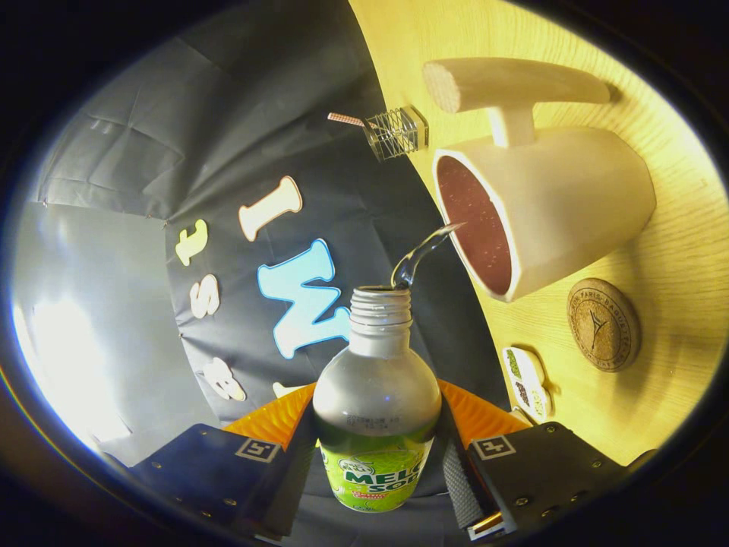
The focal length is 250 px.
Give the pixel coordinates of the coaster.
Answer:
(602, 324)

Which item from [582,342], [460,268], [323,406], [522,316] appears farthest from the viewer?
[460,268]

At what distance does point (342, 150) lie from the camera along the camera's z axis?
747 millimetres

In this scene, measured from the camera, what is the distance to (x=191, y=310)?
3.052 ft

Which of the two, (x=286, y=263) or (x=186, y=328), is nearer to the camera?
(x=286, y=263)

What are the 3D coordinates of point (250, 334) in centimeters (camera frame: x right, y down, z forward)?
(-39.3, 23.6, 77.1)

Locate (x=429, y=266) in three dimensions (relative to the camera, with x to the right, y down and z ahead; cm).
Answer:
(16.3, -2.2, 61.4)

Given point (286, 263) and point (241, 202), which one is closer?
point (286, 263)

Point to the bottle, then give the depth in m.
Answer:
(377, 410), 0.086 m

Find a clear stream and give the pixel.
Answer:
(425,251)

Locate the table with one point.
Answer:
(682, 265)

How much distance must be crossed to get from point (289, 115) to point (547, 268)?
3.052 feet

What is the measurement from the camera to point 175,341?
997 mm

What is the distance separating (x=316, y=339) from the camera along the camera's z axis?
2.224ft

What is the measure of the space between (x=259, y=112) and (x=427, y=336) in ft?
3.162

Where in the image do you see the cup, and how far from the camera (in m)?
[553, 205], 0.060 m

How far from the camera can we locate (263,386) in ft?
2.421

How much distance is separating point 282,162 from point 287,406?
0.958 meters

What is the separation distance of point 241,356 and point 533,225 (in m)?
0.947

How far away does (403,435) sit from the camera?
0.084 meters

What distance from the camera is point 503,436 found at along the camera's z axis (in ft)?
0.193

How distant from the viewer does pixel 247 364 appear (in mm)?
768
